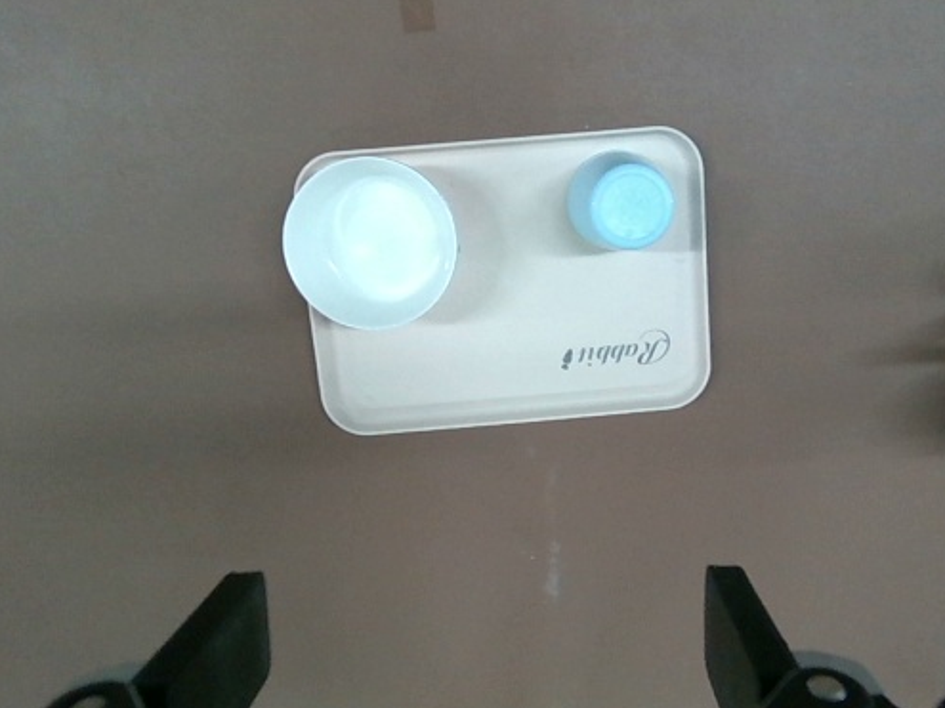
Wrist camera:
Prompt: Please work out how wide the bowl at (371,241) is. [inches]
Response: 4.7 inches

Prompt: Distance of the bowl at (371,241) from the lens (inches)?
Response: 21.5 inches

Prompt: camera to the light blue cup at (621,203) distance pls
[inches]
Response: 18.8 inches

